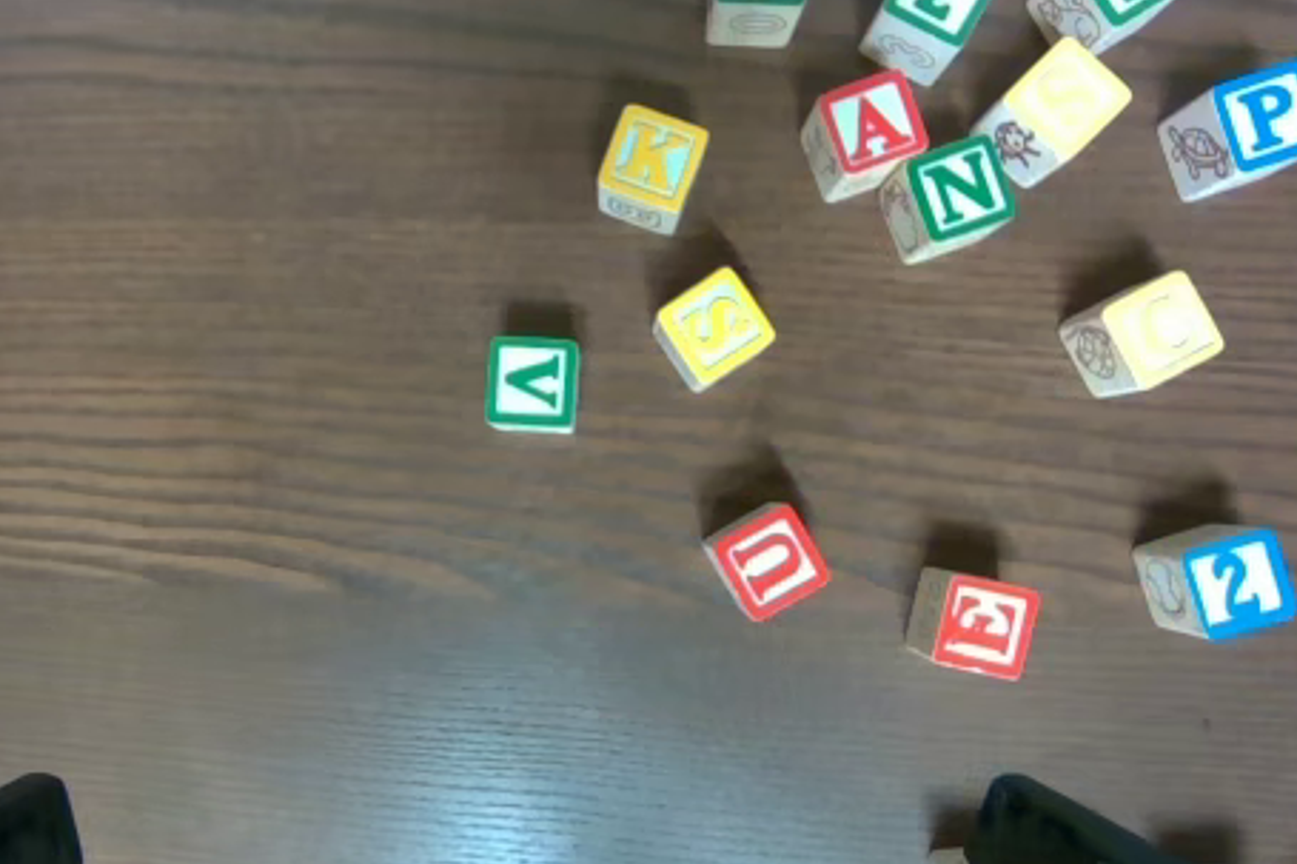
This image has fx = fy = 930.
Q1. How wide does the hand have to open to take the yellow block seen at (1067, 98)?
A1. Roughly 1.2 inches

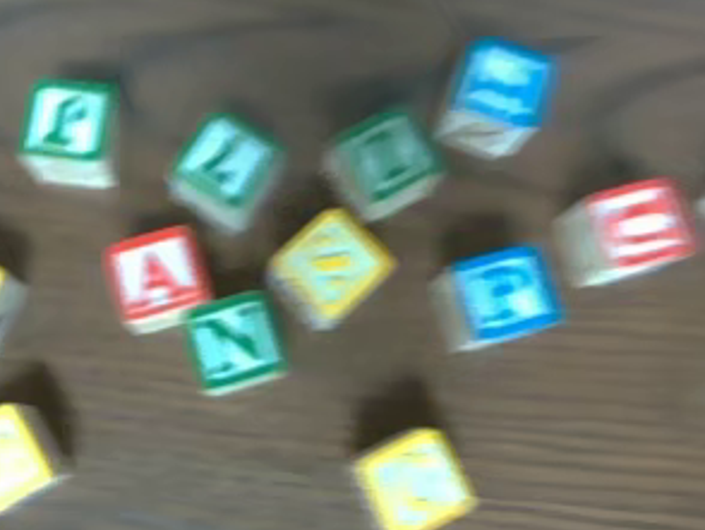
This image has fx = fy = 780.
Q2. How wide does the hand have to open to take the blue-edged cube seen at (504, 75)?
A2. Roughly 1.5 inches

